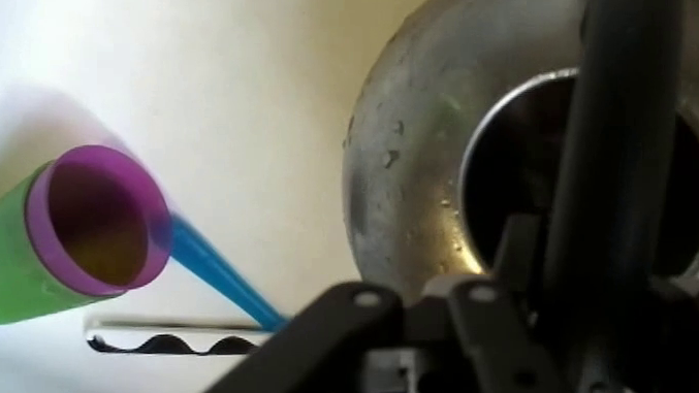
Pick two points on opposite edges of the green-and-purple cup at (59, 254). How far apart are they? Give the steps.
Actual span ≈ 6.6 cm
Edges: (29, 176), (79, 305)
Apparent span = √((79 - 29)² + (305 - 176)²) = 138 px
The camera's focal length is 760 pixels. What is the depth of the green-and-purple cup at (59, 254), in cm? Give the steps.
Distance from the camera = focal length × actual span / apparent span = 760 × 6.6 / 138 = 36.3 cm
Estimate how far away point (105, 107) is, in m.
0.395
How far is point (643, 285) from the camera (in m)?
0.129
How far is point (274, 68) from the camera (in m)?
0.380
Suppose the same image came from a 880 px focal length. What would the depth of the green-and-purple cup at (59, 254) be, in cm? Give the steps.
Distance from the camera = focal length × actual span / apparent span = 880 × 6.6 / 138 = 42.1 cm
